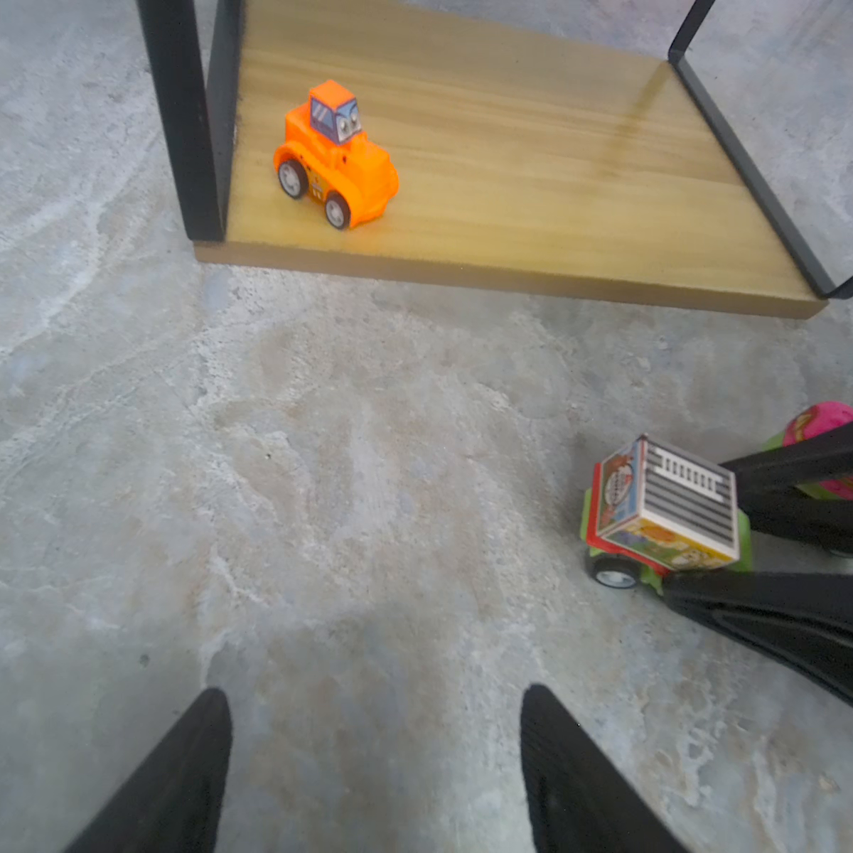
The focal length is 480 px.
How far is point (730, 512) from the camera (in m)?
0.130
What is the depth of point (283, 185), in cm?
19.0
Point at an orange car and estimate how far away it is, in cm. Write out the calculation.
Location: (335, 158)
Opposite edges: (283, 190), (368, 139)
Apparent size = √((368 - 283)² + (190 - 139)²) = 99 px
Physical size ≈ 3.8 cm
Distance = focal length · physical size / apparent size = 480 · 3.8 / 99 = 18.4 cm
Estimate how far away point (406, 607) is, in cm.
14.0
